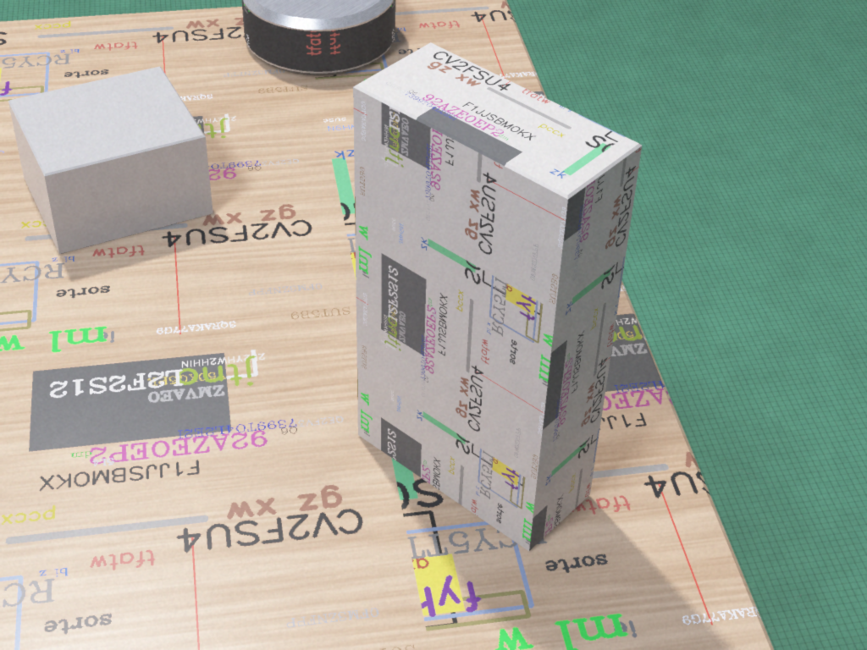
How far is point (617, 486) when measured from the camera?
568mm

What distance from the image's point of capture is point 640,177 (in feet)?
7.26

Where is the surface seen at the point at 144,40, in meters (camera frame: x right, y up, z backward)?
(-0.163, 0.160, -0.807)

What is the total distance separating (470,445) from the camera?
53.2cm

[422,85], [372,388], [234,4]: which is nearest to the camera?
[422,85]

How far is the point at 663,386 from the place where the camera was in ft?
2.01

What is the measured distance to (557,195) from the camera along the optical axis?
1.419 ft

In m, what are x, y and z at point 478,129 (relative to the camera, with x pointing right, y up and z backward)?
(0.014, 0.062, -0.455)

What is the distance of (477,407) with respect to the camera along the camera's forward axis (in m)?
0.52

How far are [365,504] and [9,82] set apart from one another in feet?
1.17

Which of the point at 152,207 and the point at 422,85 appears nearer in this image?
the point at 422,85

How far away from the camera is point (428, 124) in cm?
45.7

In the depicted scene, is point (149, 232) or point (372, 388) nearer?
point (372, 388)

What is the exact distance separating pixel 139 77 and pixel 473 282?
0.933 feet

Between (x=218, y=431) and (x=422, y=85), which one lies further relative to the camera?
(x=218, y=431)

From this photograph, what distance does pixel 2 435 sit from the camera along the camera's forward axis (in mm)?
580

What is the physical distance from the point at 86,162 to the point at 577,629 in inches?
11.94

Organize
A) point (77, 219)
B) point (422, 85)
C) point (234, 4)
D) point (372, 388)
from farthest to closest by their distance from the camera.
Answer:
1. point (234, 4)
2. point (77, 219)
3. point (372, 388)
4. point (422, 85)

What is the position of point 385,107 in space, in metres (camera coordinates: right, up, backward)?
(-0.016, 0.071, -0.467)

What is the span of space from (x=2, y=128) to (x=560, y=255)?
0.40 metres

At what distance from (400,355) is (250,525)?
8.8 cm

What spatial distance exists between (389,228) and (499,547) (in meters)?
0.13

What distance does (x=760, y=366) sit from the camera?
190.3cm
